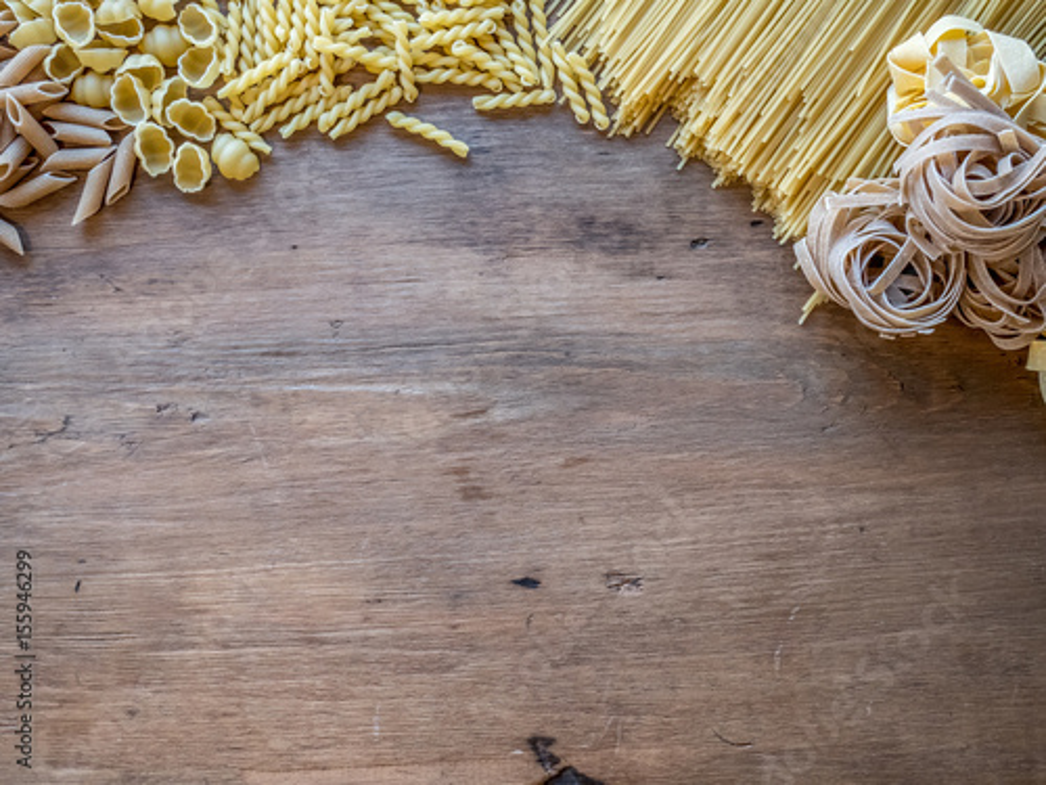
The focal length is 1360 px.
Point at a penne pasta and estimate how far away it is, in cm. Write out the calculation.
Location: (84, 116)
Edges: (44, 109), (124, 124)
Size in the image = sqrt((124 - 44)^2 + (124 - 109)^2) = 81 px
Physical size ≈ 4.4 cm
Distance = focal length * physical size / size in the image = 1360 * 4.4 / 81 = 73.9 cm
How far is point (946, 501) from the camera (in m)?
0.741
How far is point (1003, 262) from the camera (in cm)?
68.2
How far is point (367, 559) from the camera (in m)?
0.743
